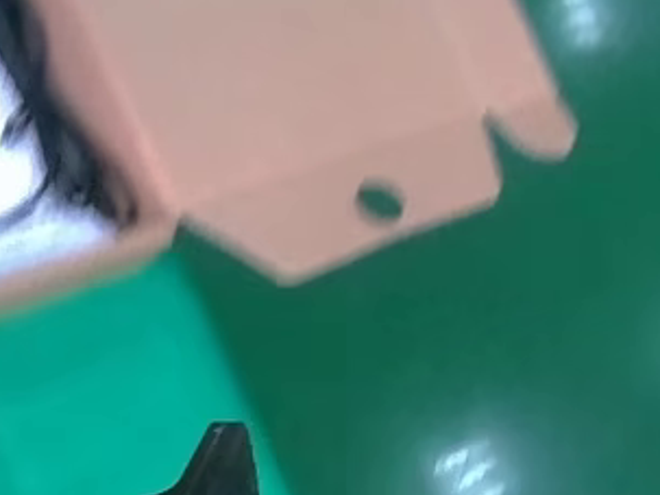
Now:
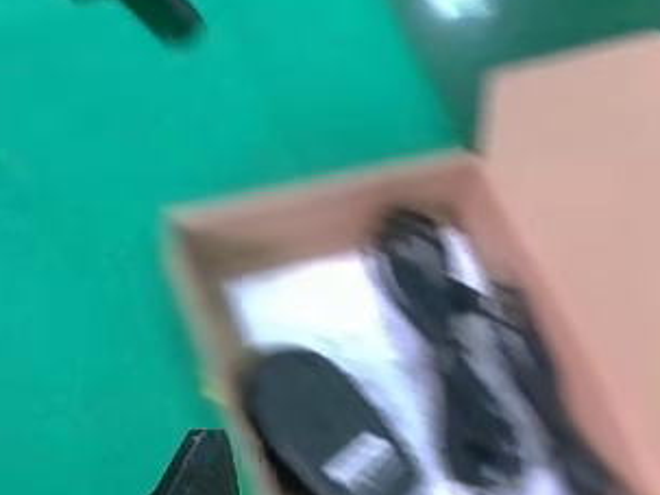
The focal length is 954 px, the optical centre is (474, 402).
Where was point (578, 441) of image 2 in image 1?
[63, 112]
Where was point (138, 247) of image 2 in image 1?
out of view
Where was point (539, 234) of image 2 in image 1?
out of view
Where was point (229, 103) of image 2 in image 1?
out of view
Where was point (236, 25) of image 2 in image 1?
out of view
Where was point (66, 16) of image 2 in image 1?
out of view
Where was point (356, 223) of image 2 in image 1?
out of view
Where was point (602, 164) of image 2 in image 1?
out of view
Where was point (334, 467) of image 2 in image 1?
out of view
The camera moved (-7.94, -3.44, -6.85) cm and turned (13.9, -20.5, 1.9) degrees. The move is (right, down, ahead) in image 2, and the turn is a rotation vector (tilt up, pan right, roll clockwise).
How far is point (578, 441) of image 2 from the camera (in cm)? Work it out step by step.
Same point in image 1: (63, 112)
Lens distortion: small
Without the rotation = (63, 112) rotated by (-13.9, 20.5, -1.9) degrees = (432, 374)
Disparity in x = 432 - 578 = -146 px
Pixels from centre = 432 - 474 = -42 px
Depth = (focal length × move right - pixels from centre × move ahead) / disparity = (954 × (-7.94) - (-42) × (-6.85)) / (-146) = (-7574.76 - 287.7) / (-146) = -7862.46 / (-146) = 53.9 cm
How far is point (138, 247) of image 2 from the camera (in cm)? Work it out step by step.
Same point in image 1: out of view, so can't triangulate
Depth by eye ≈ 52.2 cm
